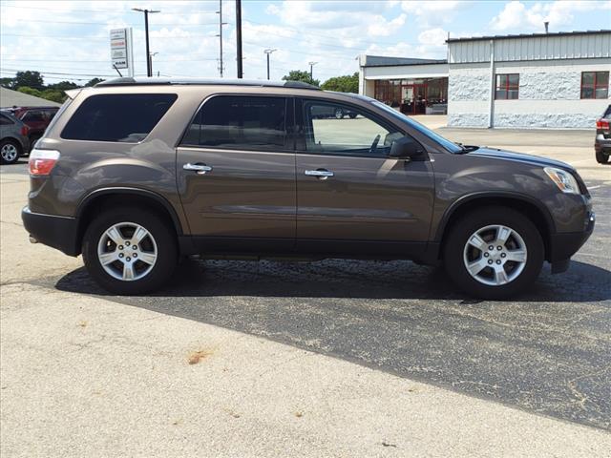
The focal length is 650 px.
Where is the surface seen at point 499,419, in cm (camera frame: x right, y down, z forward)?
(102, 100, 340)

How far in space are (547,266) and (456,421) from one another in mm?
3762

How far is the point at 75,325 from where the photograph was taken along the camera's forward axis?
4945 mm

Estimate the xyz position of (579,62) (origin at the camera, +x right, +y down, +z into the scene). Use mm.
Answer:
(14429, -8788, 34219)

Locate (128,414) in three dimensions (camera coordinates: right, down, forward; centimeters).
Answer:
(-96, 101, 353)

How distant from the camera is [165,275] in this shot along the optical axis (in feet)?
18.6

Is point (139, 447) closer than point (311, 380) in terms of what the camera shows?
Yes

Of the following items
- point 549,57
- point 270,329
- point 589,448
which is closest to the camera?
point 589,448

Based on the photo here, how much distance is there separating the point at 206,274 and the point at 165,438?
326 cm

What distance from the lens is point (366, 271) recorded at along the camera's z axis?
6473 mm

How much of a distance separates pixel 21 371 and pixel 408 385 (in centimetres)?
243

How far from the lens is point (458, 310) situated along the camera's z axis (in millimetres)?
5219

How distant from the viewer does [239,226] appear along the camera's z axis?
556cm

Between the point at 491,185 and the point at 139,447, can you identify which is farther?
the point at 491,185

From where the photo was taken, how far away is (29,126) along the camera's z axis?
22156mm

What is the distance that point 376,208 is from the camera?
541cm

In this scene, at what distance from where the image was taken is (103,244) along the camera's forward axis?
569cm

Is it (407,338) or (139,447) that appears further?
(407,338)

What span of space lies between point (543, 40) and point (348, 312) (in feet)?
112

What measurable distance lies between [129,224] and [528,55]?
3417 cm

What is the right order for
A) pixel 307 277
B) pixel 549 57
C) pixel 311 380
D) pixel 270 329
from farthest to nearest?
1. pixel 549 57
2. pixel 307 277
3. pixel 270 329
4. pixel 311 380

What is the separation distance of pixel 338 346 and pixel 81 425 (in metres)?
1.75

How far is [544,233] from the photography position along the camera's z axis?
549 cm
